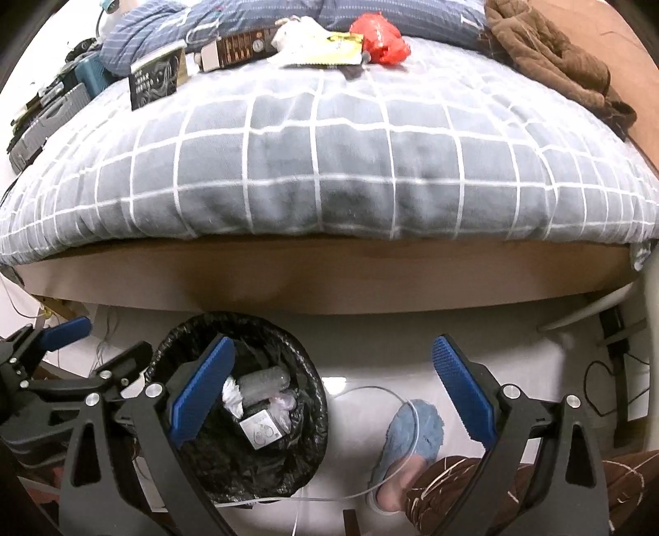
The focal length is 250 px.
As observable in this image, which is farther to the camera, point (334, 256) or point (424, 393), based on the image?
point (424, 393)

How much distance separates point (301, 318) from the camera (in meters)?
0.59

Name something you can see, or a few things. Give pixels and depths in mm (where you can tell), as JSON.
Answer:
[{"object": "blue slipper", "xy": [410, 429], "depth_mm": 435}, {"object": "red bag", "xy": [380, 39]}, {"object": "yellow packet", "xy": [329, 51], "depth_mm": 176}, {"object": "checked bed", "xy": [329, 164], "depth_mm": 140}]

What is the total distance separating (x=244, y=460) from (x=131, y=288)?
343 millimetres

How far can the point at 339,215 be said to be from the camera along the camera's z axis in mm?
158

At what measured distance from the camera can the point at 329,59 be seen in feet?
0.56

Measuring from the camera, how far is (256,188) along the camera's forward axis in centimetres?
14.6

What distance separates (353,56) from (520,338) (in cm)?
72.5

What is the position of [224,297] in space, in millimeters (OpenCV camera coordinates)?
(-139, 35, 296)

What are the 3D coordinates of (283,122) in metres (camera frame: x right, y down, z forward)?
(-0.033, -0.092, 0.139)

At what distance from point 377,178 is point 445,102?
98mm

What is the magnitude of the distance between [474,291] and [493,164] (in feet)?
0.67

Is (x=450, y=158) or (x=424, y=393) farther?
(x=424, y=393)

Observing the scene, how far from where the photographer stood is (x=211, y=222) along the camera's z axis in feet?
0.51

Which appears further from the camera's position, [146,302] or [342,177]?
[146,302]

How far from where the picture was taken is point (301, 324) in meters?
0.58

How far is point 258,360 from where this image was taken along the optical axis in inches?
16.56

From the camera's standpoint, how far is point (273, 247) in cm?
20.8
